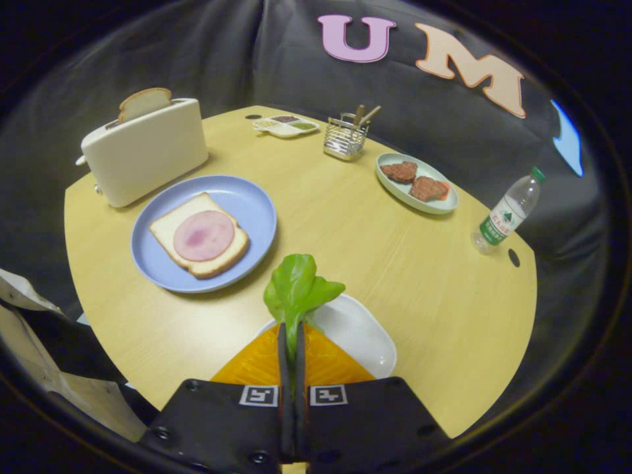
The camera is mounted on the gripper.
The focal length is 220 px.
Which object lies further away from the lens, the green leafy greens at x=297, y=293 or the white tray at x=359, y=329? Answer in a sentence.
The white tray is the more distant one.
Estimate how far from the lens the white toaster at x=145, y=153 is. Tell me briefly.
About 9.4 inches.
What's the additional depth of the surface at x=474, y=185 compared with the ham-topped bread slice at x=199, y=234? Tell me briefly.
Around 11.6 inches deeper.
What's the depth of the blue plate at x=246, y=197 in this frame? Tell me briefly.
Roughly 12.2 inches from the viewpoint.
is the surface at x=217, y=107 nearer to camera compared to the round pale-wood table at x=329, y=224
No
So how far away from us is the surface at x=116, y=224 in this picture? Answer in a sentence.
It's about 9.9 inches away.
